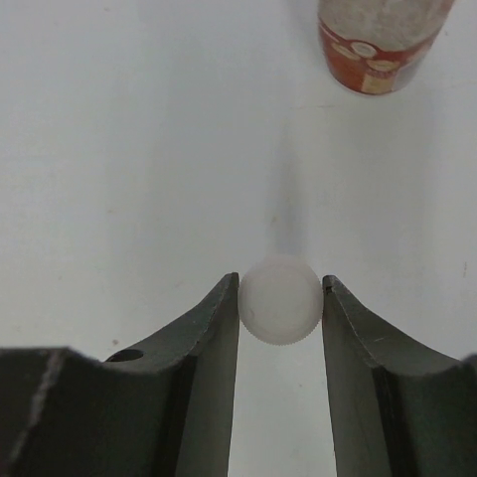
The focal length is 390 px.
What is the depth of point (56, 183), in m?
0.257
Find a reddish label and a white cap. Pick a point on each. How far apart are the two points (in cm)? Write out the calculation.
Reddish label: at (370, 70), depth ≈ 19.4 cm
White cap: at (281, 300), depth ≈ 14.2 cm
Difference across the image ≈ 11.6 cm
Depth difference = 19.4 − 14.2 = 5.2 cm
Total distance = √(difference across the image² + depth difference²) = √(11.6² + 5.2²) = 12.7 cm
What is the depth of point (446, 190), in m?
0.231
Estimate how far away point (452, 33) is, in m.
0.228
